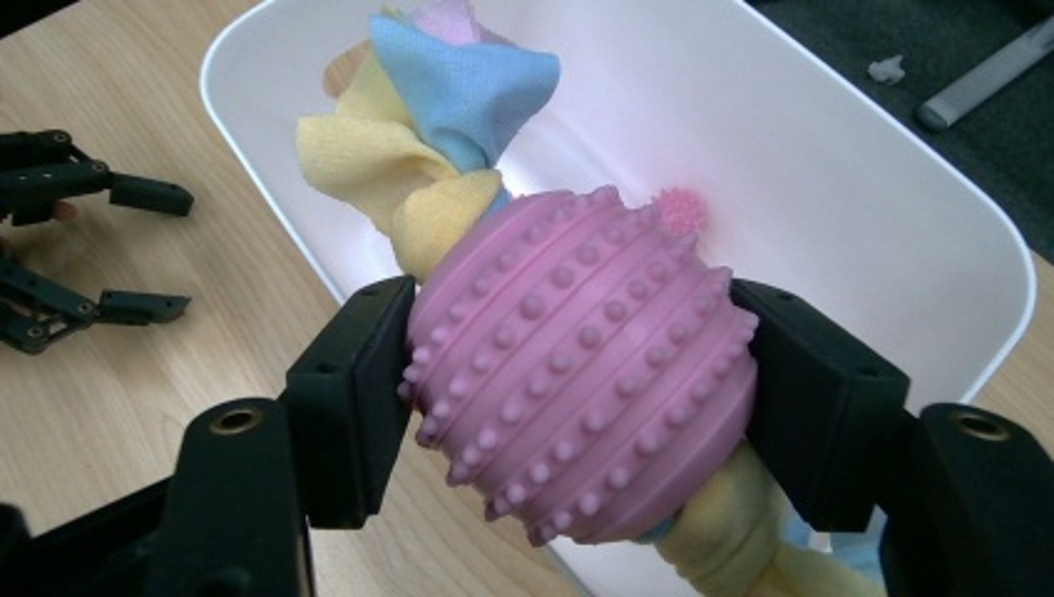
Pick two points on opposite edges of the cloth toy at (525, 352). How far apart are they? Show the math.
Actual size ≈ 5.1 cm
Endpoints: (413, 405), (708, 268)
Size in pixels = √((708 − 413)² + (405 − 268)²) = 325 px
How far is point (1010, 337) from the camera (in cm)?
15.9
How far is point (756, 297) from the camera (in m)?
0.087
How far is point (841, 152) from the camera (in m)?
0.207
